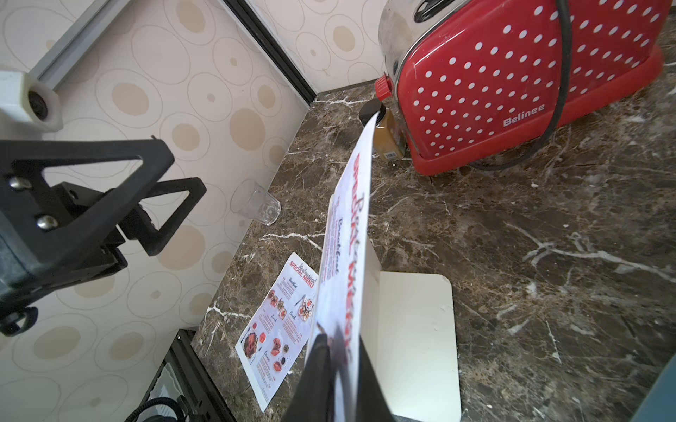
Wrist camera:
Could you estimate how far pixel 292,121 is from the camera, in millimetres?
Roughly 771 mm.

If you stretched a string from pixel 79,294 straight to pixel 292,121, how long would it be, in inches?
About 25.1 in, straight-line.

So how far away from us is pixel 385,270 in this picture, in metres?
Looks like 0.361 m.

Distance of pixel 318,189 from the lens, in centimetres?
I'd say 53.2 cm.

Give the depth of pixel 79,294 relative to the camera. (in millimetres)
Somewhere near 466 mm.

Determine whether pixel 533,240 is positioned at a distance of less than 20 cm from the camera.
nope

